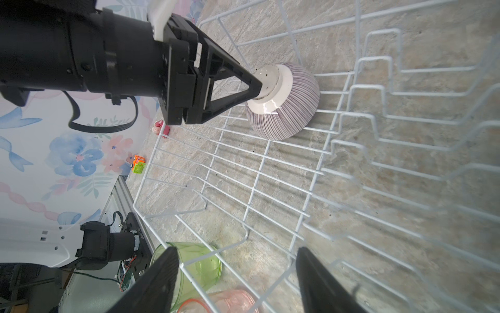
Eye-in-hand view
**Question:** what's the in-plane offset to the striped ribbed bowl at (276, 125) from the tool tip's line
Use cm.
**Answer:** Right by 5.8 cm; up by 1.4 cm.

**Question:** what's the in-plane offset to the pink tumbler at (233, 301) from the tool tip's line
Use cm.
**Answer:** Left by 0.3 cm; down by 21.5 cm.

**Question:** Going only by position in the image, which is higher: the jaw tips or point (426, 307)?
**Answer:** The jaw tips.

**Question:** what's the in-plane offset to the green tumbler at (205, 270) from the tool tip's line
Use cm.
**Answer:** Left by 4.5 cm; down by 18.0 cm.

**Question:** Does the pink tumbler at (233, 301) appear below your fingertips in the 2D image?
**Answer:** Yes.

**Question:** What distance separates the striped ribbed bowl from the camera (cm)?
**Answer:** 24.1 cm.

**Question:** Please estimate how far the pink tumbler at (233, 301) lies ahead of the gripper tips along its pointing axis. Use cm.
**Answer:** 8.3 cm.

